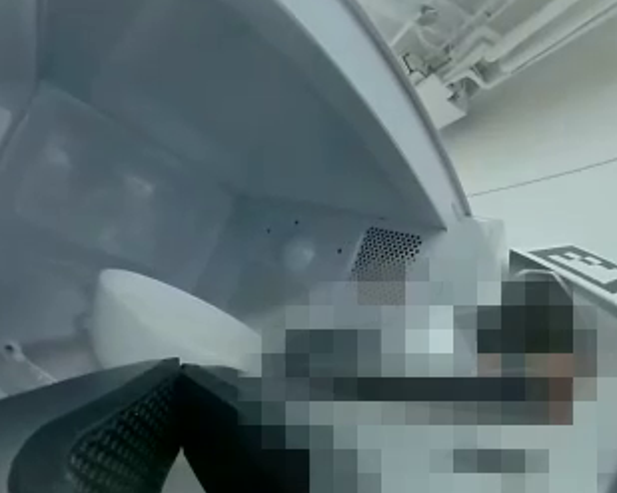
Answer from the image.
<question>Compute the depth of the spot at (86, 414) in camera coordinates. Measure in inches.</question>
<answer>2.2 in.</answer>
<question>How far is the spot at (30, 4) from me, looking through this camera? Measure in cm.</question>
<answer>7.1 cm.</answer>
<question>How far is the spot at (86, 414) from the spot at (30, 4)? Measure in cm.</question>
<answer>16.9 cm.</answer>
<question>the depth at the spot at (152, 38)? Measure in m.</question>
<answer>0.111 m.</answer>
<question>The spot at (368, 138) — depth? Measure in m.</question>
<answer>0.151 m.</answer>
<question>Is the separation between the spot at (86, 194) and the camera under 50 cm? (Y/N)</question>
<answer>Y.</answer>
